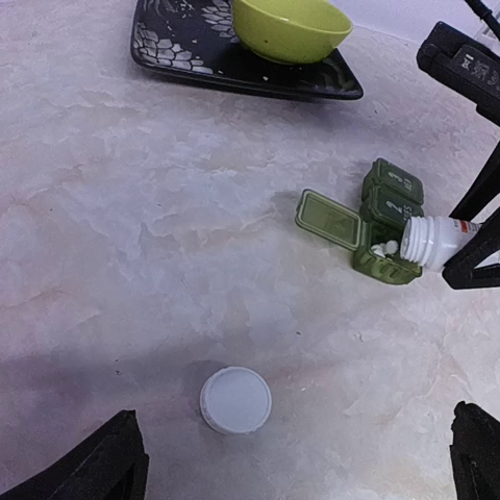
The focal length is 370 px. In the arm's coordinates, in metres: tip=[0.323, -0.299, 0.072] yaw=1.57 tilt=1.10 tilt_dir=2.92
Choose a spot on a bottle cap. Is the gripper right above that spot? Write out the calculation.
Bottle cap: at (235, 400)
Where the gripper would land: (239, 446)
Error right in the picture ≈ -0.006 m
Error up in the picture ≈ 0.019 m
Picture right, in the arm's axes = (cos(yaw), sin(yaw)) = (cos(1.57), sin(1.57)) = (0.001, 1.000)
Picture up, in the arm's axes = (-sin(yaw), cos(yaw)) = (-1.000, 0.001)
Move = error right × picture right + error up × picture up = -0.006 × (0.001, 1.000) + 0.019 × (-1.000, 0.001) = (-0.019, -0.006) m
Goal = tip + move = (0.323, -0.299) + (-0.019, -0.006) = (0.304, -0.305) m
Length of the move = √((-0.019)² + (-0.006)²) = 0.01992 m
Lined up (within 0.02 m)? 0.01992 < 0.02, so yes
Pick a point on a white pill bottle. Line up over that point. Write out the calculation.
White pill bottle: at (432, 240)
Where the gripper would land: (239, 446)
Error right in the picture ≈ 0.090 m
Error up in the picture ≈ 0.101 m
Picture right, in the arm's axes = (cos(yaw), sin(yaw)) = (cos(1.57), sin(1.57)) = (0.001, 1.000)
Picture up, in the arm's axes = (-sin(yaw), cos(yaw)) = (-1.000, 0.001)
Move = error right × picture right + error up × picture up = 0.090 × (0.001, 1.000) + 0.101 × (-1.000, 0.001) = (-0.101, 0.090) m
Goal = tip + move = (0.323, -0.299) + (-0.101, 0.090) = (0.222, -0.209) m
Length of the move = √((-0.101)² + 0.090²) = 0.135 m
Lined up already (within 0.02 m)? 0.135 ≥ 0.02, so no
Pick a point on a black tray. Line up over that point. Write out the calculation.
Black tray: at (167, 47)
Where the gripper would land: (239, 446)
Error right in the picture ≈ -0.086 m
Error up in the picture ≈ 0.267 m
Picture right, in the arm's axes = (cos(yaw), sin(yaw)) = (cos(1.57), sin(1.57)) = (0.001, 1.000)
Picture up, in the arm's axes = (-sin(yaw), cos(yaw)) = (-1.000, 0.001)
Move = error right × picture right + error up × picture up = -0.086 × (0.001, 1.000) + 0.267 × (-1.000, 0.001) = (-0.267, -0.086) m
Goal = tip + move = (0.323, -0.299) + (-0.267, -0.086) = (0.056, -0.385) m
Length of the move = √((-0.267)² + (-0.086)²) = 0.281 m
Lined up already (within 0.02 m)? 0.281 ≥ 0.02, so no
